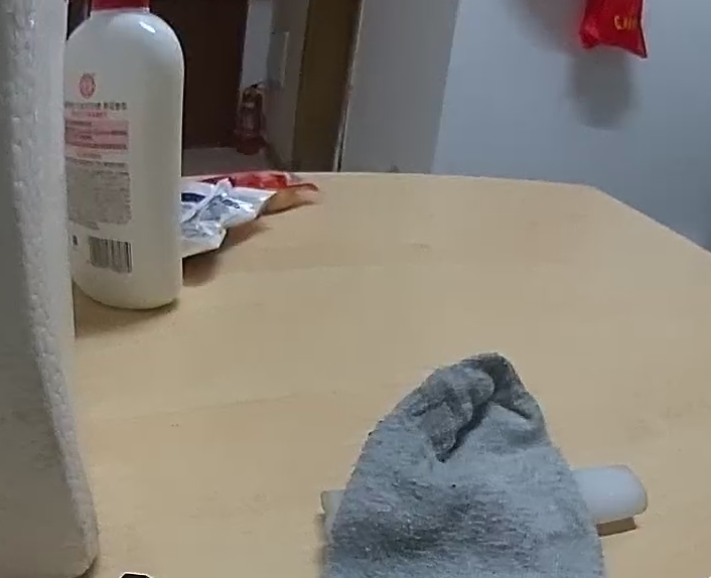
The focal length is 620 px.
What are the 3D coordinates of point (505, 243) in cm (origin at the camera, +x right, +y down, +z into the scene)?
(10.7, -3.5, 44.3)

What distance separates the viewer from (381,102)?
2.071 m

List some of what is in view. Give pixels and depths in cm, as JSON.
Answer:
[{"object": "small white translucent block", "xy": [612, 493], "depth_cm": 18.5}]

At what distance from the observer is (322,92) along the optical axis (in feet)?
9.601

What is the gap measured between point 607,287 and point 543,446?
21.4cm

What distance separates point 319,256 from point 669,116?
191.2 cm

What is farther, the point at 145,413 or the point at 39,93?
the point at 145,413

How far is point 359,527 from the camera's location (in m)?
0.163

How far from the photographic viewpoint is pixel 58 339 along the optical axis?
0.133 meters

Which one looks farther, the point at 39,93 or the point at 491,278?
the point at 491,278

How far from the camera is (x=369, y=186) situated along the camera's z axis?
1.774ft

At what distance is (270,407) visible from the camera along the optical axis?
235 millimetres

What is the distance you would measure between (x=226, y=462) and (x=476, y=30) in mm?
1612

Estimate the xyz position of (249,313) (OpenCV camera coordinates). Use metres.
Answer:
(-0.053, 0.011, 0.306)

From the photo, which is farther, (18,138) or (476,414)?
(476,414)

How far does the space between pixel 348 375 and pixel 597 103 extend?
178.5cm

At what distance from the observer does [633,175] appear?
1924 millimetres

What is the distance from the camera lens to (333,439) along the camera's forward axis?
0.220 metres
